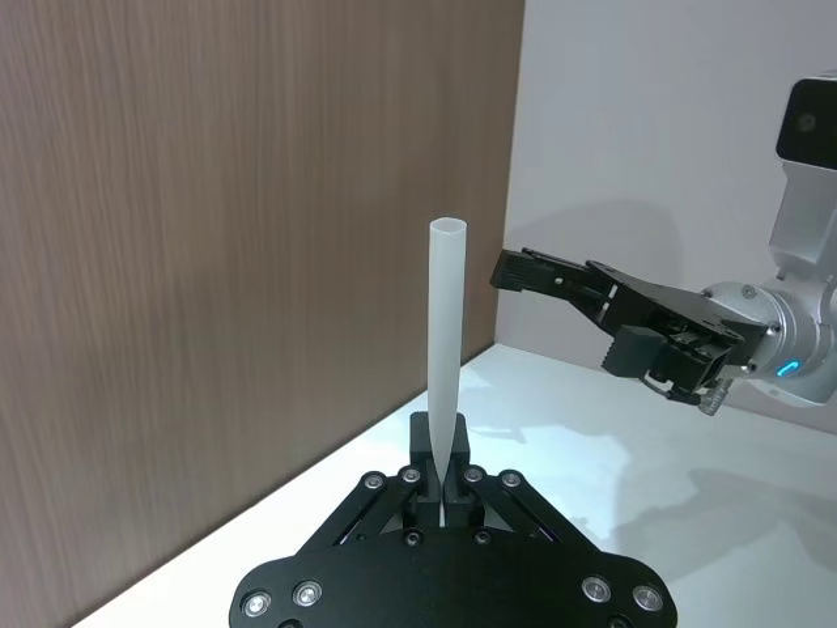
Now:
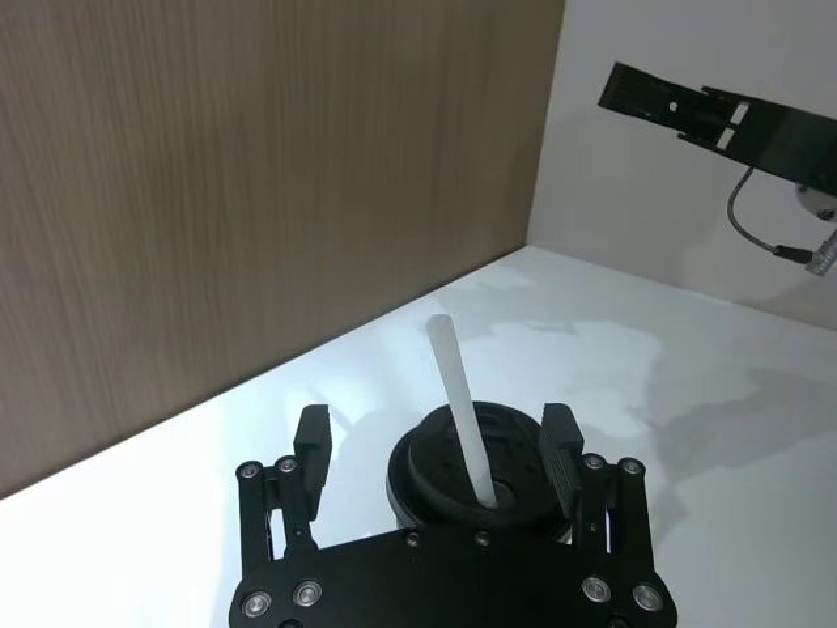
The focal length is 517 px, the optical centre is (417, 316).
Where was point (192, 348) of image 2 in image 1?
[158, 508]
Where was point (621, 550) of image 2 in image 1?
on the gripper
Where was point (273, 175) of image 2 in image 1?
[238, 328]
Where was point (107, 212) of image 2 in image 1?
[70, 395]
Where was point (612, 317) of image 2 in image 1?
[581, 421]
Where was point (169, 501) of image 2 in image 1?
out of view
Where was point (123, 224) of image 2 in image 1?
[86, 403]
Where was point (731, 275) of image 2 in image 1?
hidden
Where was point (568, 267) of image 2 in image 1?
[536, 365]
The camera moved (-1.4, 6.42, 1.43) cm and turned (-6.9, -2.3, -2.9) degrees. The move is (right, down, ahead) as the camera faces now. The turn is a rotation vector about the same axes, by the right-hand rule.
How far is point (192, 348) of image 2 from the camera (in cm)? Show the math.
Match in image 1: (158, 508)
Lens distortion: small
With the camera's turn undone = (158, 508) rotated by (6.9, 2.3, 2.9) degrees = (184, 425)
Parallax in y = 425 − 348 = 77 px
Pixels from centre = 425 − 316 = 109 px
Depth = (focal length × move down − pixels from centre × move ahead) / parallax = (517 × 6.42 − 109 × 1.43) / 77 = (3319.14 − 155.87) / 77 = 3163.27 / 77 = 41.1 cm
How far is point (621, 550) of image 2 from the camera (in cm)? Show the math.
Match in image 1: it moves with the camera, so can't triangulate
Depth by eye ≈ 13.6 cm
